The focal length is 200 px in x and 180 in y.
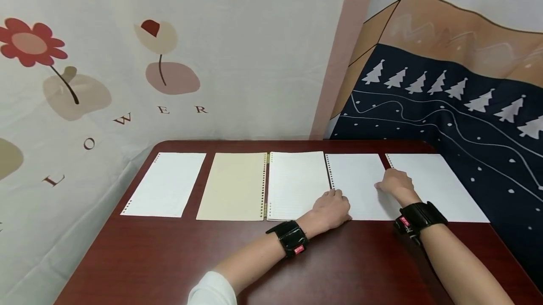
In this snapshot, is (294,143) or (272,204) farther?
(294,143)

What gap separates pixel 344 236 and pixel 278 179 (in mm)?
242

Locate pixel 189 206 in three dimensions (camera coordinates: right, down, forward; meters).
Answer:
(-0.232, 0.173, 0.562)

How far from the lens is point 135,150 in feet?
2.26

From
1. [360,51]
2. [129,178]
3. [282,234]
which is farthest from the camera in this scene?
[129,178]

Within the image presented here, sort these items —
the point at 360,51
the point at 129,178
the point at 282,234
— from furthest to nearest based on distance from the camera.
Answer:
the point at 129,178
the point at 360,51
the point at 282,234

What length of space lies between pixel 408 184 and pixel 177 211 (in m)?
0.60

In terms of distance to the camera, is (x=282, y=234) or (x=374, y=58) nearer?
(x=282, y=234)

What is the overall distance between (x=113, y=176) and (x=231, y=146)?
376mm

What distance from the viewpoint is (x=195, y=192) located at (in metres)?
0.59

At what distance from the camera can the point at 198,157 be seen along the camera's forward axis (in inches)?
27.02

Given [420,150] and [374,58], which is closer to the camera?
[374,58]

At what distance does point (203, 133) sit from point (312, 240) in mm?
534

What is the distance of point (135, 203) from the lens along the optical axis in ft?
1.89

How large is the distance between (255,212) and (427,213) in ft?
1.25

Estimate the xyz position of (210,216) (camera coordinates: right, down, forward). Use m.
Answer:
(-0.165, 0.192, 0.531)

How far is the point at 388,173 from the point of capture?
1.678ft

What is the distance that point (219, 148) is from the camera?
0.71m

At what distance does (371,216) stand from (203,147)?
59.0 cm

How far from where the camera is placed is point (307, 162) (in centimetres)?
65.0

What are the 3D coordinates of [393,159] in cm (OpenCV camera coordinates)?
(39.8, 2.8, 64.6)

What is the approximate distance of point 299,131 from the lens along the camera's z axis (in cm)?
69.7

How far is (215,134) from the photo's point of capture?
2.419 ft
